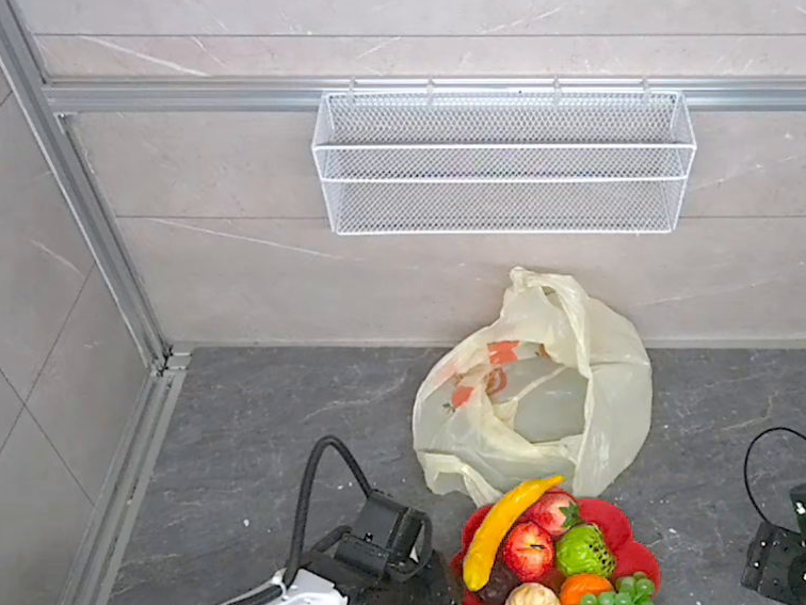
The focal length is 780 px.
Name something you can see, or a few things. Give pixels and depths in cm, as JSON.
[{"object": "red fake apple", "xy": [529, 553], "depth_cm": 92.7}, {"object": "red fake strawberry", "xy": [557, 511], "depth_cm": 94.6}, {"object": "cream plastic bag orange print", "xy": [555, 387], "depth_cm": 117.2}, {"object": "green fake fruit", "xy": [583, 550], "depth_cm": 92.6}, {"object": "white wire mesh basket", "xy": [618, 166], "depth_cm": 90.0}, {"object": "dark brown fake fruit", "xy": [500, 580], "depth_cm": 91.3}]
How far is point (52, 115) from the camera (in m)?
0.930
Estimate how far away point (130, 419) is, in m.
1.213
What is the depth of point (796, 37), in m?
0.893
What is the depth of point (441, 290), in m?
1.177
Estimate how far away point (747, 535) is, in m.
1.018
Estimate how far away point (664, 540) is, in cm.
101.5
